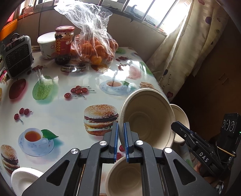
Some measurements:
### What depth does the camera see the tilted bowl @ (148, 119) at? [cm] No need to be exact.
The depth is 19cm.

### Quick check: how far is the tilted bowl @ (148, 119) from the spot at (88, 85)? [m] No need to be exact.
Approximately 0.19m.

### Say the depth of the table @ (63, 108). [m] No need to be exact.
0.20m or so.

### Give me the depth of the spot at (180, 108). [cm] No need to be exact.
Depth: 27cm.

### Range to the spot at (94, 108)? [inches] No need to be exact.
Estimated at 9in.

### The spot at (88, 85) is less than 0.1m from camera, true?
No.

